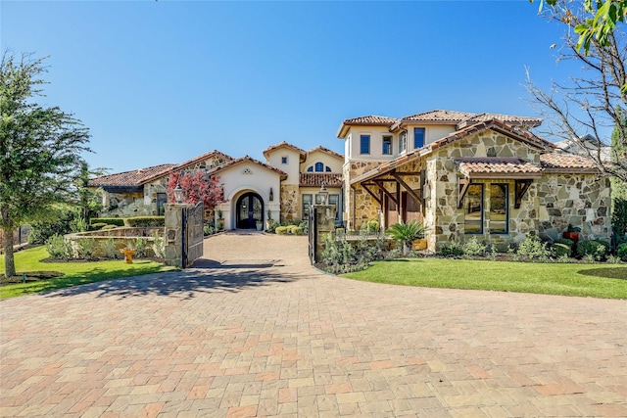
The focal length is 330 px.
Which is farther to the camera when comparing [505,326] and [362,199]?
[362,199]

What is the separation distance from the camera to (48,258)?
13.2 metres

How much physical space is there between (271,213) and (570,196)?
17891 millimetres

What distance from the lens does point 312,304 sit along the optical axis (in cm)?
662

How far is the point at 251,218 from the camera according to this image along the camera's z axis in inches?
1312

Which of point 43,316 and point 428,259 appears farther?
point 428,259

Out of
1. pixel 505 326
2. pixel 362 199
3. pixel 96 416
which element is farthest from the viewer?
pixel 362 199

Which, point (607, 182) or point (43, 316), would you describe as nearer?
point (43, 316)

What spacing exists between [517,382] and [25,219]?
13.0 meters

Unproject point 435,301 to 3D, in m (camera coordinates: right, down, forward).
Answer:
(2.52, 1.90, 6.72)

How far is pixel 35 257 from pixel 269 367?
14986 millimetres

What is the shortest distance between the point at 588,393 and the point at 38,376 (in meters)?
6.11

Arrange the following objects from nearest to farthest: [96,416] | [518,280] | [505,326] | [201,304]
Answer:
[96,416]
[505,326]
[201,304]
[518,280]

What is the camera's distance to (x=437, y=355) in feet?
13.7

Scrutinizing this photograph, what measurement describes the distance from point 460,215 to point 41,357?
12.6m

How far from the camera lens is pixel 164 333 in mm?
5137

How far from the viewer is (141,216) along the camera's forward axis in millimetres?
23578

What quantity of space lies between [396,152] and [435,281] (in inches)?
582

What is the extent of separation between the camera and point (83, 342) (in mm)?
4852

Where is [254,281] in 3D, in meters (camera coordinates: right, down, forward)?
(-1.62, 1.98, 8.88)

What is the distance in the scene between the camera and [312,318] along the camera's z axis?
5.75 metres

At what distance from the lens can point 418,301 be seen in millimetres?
6727

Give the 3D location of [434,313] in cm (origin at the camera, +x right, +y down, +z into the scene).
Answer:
(219, 189, 588)
